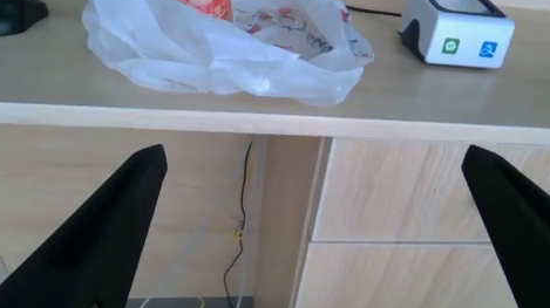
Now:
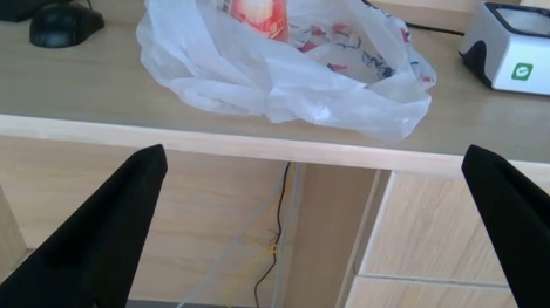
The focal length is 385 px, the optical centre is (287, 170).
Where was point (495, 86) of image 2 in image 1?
[428, 60]
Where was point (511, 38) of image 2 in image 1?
[439, 15]
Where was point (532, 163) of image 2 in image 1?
[459, 124]
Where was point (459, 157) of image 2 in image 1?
[392, 121]
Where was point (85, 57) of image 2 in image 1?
[30, 45]
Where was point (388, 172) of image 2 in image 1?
[330, 139]
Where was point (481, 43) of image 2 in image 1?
[415, 22]
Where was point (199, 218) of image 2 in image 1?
[163, 210]
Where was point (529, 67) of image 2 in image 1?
[456, 41]
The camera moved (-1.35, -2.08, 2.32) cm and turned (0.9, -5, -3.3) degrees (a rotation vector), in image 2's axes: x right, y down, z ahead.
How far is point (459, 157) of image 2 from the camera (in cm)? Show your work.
In image 1: (392, 121)
Lens distortion: small
Without the rotation = (392, 121) rotated by (-0.9, 5, 3.3) degrees = (431, 133)
Disparity in x = 431 − 459 = -28 px
Pixels from centre = 431 − 287 = 144 px
Depth = (focal length × move right − pixels from centre × move ahead) ÷ disparity = (385 × (-1.35) − 144 × 2.32) ÷ (-28) = (-519.75 − 334.08) ÷ (-28) = -853.83 ÷ (-28) = 30.5 cm
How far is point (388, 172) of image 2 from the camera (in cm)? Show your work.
In image 1: (330, 139)
Lens distortion: small
Without the rotation = (330, 139) rotated by (-0.9, 5, 3.3) degrees = (366, 148)
Disparity in y = 148 − 172 = -24 px
Pixels from centre = 148 − 170 = -22 px
Depth = (focal length × move down − pixels from centre × move ahead) ÷ disparity = (385 × (-2.08) − (-22) × 2.32) ÷ (-24) = (-800.8 − (-51.04)) ÷ (-24) = -749.76 ÷ (-24) = 31.2 cm
